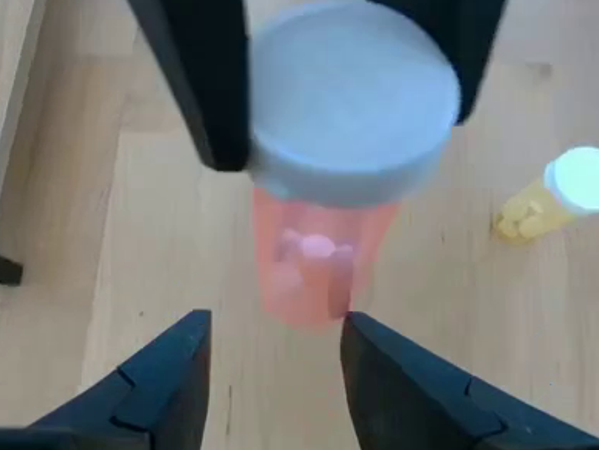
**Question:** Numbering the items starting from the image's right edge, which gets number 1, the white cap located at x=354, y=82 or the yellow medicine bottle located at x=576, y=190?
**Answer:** the yellow medicine bottle

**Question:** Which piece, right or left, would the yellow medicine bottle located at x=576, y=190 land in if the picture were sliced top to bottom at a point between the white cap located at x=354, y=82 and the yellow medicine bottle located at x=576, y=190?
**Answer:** right

